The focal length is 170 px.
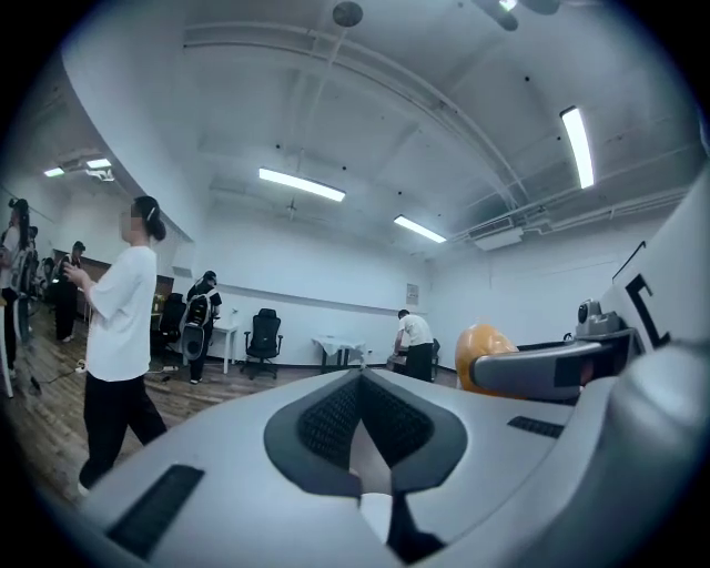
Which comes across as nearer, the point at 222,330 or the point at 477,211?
the point at 222,330

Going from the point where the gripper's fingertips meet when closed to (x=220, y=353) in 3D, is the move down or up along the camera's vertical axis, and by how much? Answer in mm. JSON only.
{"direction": "down", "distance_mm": 1259}

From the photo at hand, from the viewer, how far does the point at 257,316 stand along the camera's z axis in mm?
2929

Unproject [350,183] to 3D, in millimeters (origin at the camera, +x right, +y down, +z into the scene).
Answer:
(-155, -1877, 2795)

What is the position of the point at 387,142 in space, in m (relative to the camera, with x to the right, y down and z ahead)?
(0.418, -2.056, 1.956)

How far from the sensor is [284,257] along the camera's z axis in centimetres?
334.1

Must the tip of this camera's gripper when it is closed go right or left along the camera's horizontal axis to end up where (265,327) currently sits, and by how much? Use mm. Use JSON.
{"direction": "left", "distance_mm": 1748}

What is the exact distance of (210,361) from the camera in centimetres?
240.9

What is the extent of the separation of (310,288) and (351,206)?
6.488 ft

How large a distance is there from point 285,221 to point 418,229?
2.80 m

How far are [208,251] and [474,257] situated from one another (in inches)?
241.57

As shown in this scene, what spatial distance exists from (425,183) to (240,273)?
3.88 meters

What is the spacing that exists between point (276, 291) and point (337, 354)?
1.87 meters

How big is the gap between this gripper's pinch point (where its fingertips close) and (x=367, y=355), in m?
4.16

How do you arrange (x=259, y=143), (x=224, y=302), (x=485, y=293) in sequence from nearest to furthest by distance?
(x=259, y=143) < (x=224, y=302) < (x=485, y=293)

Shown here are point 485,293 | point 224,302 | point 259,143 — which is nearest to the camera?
point 259,143

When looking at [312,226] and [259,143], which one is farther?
[312,226]

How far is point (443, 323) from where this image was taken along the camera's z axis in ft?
14.31

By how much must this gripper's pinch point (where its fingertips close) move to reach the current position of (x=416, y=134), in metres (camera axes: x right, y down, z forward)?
(0.784, -2.119, 1.652)

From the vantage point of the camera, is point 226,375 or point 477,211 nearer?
point 226,375

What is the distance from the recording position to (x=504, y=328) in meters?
2.96

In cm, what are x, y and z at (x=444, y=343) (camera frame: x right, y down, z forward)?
(235.7, 158.6, 419.4)

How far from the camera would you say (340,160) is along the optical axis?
7.605 ft

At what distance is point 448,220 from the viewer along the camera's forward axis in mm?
3453

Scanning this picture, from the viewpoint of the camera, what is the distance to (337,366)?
3330 millimetres

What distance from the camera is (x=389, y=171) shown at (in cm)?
246.1

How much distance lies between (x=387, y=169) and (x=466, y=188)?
4.852 feet
